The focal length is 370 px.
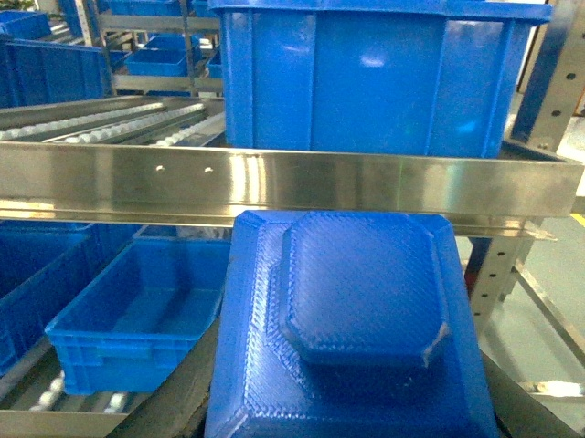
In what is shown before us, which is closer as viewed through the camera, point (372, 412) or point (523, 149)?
point (372, 412)

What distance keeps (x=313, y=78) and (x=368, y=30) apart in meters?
0.072

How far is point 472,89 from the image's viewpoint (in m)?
0.400

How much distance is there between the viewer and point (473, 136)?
0.422m

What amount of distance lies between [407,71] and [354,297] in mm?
390

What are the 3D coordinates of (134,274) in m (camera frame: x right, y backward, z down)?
(-0.479, -1.063, 0.132)

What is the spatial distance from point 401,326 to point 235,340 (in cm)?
2.8

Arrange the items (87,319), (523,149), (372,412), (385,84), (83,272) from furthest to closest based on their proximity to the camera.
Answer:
(83,272) > (87,319) > (523,149) > (385,84) > (372,412)

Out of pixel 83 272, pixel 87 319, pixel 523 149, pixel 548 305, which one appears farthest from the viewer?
pixel 548 305

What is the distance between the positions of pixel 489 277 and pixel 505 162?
359 millimetres

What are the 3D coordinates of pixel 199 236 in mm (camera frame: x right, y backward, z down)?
(-311, -1133, 25)

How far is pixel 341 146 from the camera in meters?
0.429

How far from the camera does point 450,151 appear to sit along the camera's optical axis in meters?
0.430

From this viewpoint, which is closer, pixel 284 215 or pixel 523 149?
pixel 284 215

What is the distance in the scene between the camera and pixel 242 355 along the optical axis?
6.2 centimetres

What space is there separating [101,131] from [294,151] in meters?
0.480

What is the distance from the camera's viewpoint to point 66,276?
100.0 cm

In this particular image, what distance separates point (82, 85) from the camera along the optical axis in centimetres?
112.4

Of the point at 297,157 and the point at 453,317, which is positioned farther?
the point at 297,157

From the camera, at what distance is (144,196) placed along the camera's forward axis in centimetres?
45.3

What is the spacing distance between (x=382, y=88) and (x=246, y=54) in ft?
0.490

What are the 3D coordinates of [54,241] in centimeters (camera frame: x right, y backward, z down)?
(-75.5, -112.5, 3.9)

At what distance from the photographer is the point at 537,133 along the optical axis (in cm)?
54.6
